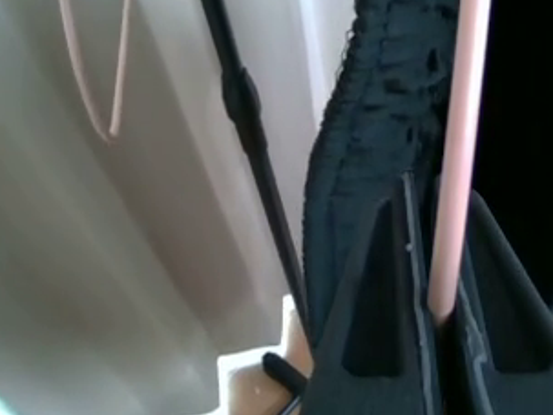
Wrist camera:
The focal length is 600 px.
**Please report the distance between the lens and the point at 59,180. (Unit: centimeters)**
78.5cm.

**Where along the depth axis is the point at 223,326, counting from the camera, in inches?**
48.1in.

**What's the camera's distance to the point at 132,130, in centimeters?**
85.0cm.

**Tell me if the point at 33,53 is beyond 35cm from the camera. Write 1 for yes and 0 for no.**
1

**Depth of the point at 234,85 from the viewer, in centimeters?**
58.2cm.

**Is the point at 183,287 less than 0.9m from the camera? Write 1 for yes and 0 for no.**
0

